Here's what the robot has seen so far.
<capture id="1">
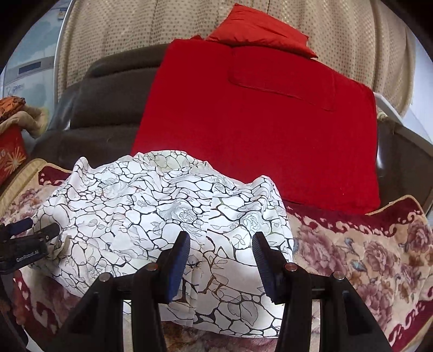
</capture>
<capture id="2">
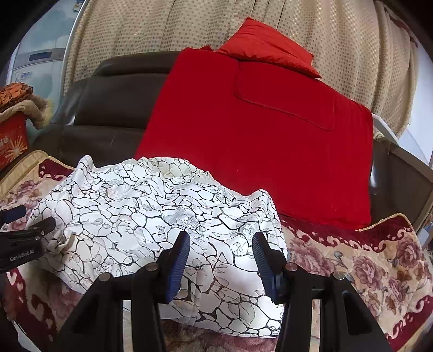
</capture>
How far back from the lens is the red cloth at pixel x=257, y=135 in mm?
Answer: about 425 mm
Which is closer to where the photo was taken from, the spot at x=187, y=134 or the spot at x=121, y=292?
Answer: the spot at x=121, y=292
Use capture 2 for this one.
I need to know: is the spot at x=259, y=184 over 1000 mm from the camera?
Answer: no
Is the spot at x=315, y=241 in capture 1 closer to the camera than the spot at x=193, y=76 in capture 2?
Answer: yes
